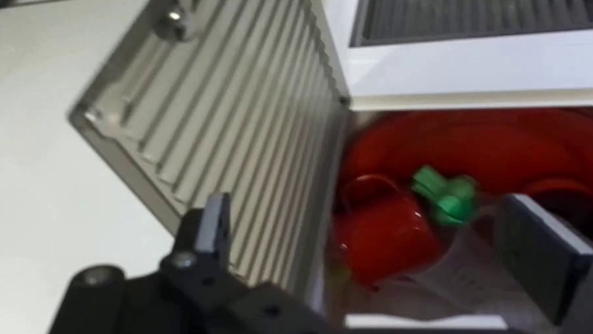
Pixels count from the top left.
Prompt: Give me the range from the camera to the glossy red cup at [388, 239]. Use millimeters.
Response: Approximately 478 mm.

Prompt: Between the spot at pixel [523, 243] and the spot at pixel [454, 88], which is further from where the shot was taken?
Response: The spot at pixel [454, 88].

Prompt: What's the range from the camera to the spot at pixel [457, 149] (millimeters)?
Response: Approximately 448 mm.

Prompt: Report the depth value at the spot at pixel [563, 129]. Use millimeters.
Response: Approximately 401 mm.

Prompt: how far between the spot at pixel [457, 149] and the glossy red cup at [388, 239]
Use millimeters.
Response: Approximately 108 mm.

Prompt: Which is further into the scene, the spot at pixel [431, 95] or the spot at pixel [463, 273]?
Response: The spot at pixel [463, 273].

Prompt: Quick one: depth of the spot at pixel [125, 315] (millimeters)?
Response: Approximately 100 mm.

